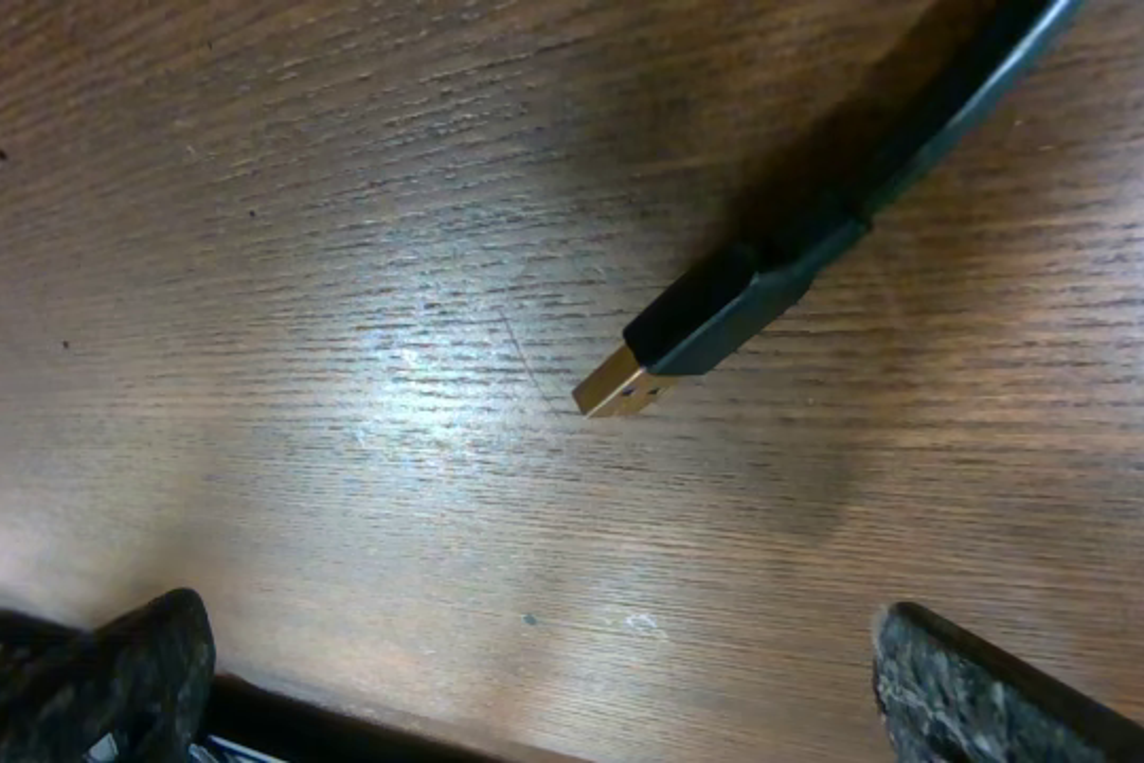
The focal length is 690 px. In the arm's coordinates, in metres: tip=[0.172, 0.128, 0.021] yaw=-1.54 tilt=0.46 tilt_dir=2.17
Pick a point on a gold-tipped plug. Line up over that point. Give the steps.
Gold-tipped plug: pixel (693, 335)
Going straight down, the gripper lands at: (625, 469)
Gap right in the picture ≈ 0.010 m
Gap up in the picture ≈ 0.041 m
Picture right, in the arm's axes = (cos(yaw), sin(yaw)) = (cos(-1.54), sin(-1.54)) = (0.031, -1.000)
Picture up, in the arm's axes = (-sin(yaw), cos(yaw)) = (1.000, 0.031)
Move = gap right · picture right + gap up · picture up = 0.010 · (0.031, -1.000) + 0.041 · (1.000, 0.031) = (0.041, -0.009) m
Target = tip + move = (0.172, 0.128) + (0.041, -0.009) = (0.213, 0.119) m
Distance to move = √(0.041² + (-0.009)²) = 0.042 m
Already lined up (within 0.02 m)? 0.042 ≥ 0.02, so no
